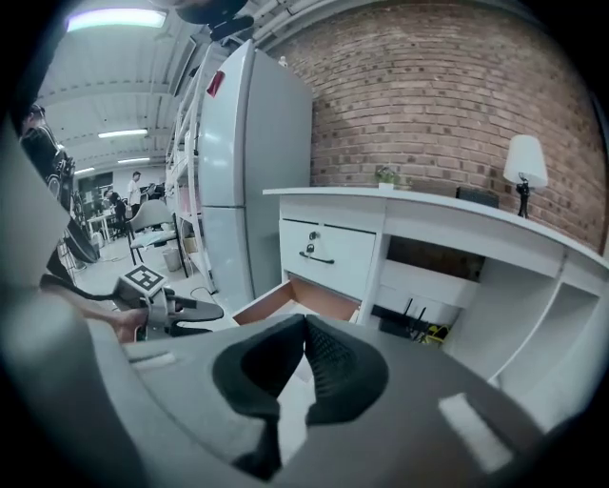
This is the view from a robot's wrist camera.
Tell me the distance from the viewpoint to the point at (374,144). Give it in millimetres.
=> It's roughly 674 mm from the lens.
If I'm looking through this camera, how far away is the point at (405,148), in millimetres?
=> The depth is 585 mm.
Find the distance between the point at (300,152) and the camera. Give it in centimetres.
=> The depth is 77.5 cm.
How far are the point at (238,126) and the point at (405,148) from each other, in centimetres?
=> Roughly 80.8 cm in a straight line.
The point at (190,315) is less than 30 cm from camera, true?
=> yes
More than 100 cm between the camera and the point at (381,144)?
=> no
